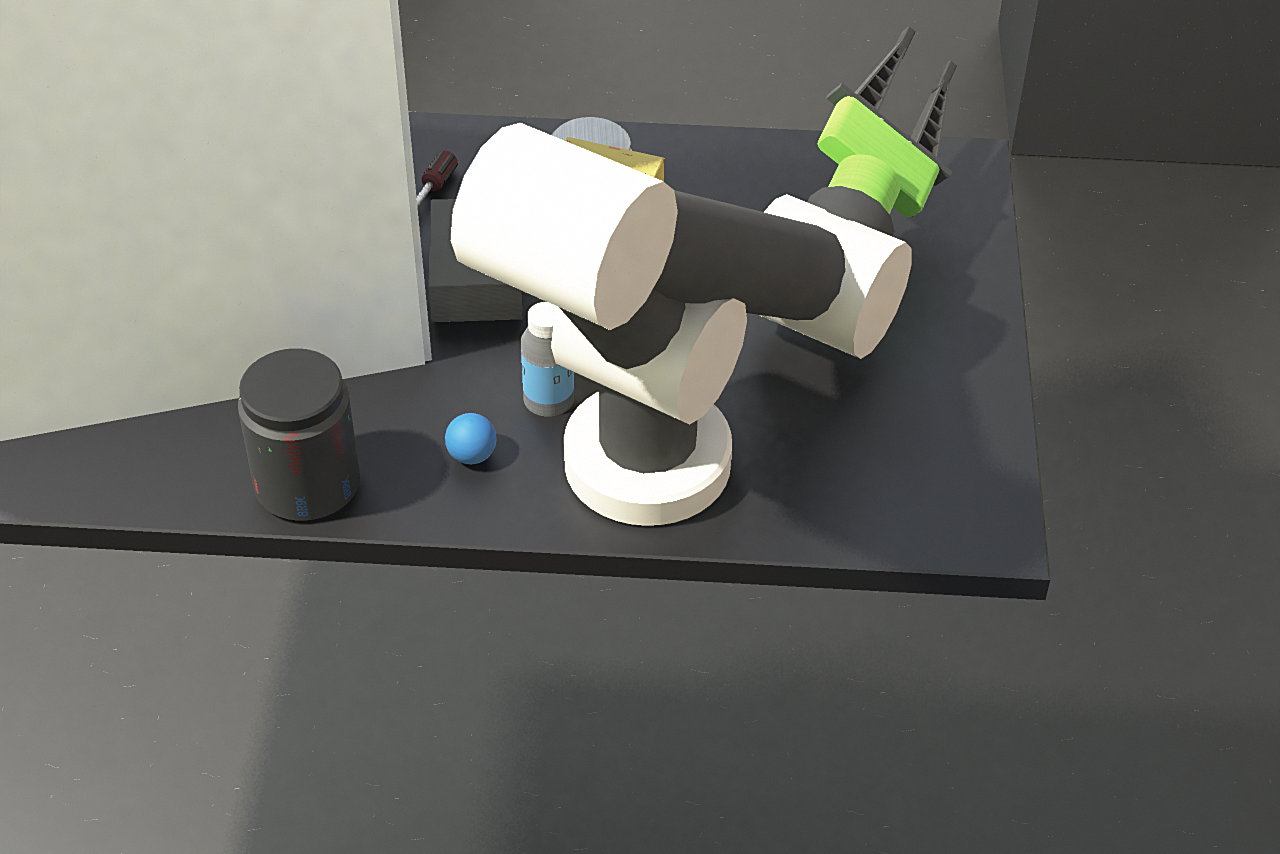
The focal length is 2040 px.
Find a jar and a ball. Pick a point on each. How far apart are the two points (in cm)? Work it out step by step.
Jar: at (298, 434), depth ≈ 159.0 cm
Ball: at (470, 438), depth ≈ 168.0 cm
Gap across the image ≈ 12.7 cm
Depth gap = 168.0 − 159.0 = 9.0 cm
Distance = √(gap across the image² + depth gap²) = √(12.7² + 9.0²) = 15.6 cm
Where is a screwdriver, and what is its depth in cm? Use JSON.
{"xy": [437, 173], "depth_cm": 193.7}
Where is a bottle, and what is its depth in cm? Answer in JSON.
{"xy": [540, 367], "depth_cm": 170.6}
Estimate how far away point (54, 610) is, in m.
2.685
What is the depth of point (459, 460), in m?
1.694
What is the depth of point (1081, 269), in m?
3.154
